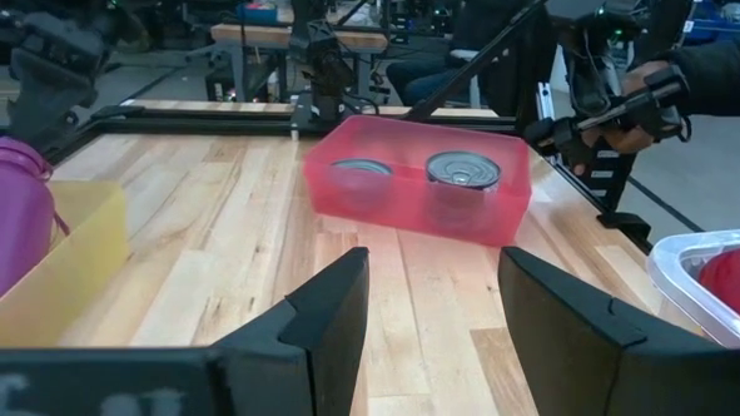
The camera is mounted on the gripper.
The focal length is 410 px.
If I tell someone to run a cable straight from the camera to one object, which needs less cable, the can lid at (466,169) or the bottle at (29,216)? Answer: The bottle
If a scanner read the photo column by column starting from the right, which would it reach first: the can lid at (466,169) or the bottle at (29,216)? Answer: The can lid
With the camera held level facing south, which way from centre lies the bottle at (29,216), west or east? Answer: East
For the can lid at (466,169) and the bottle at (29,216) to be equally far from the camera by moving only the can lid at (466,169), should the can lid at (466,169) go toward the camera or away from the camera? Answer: Toward the camera
